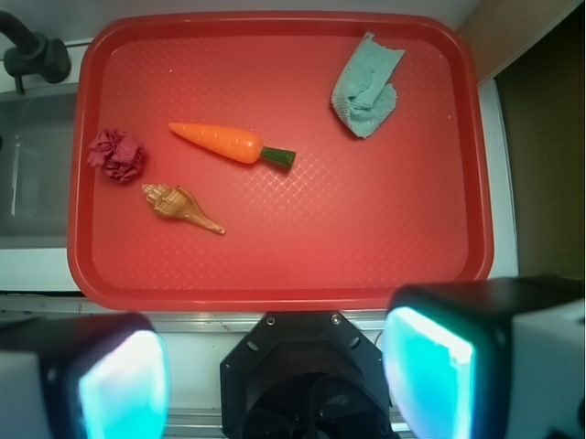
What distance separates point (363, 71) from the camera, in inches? 11.5 inches, roughly.
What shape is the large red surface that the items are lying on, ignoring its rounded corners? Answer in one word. Rectangular
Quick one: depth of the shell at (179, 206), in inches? The depth is 10.5 inches.
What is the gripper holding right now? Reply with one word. Nothing
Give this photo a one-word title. Assortment
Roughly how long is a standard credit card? A standard credit card is about 8.6 centimetres long.
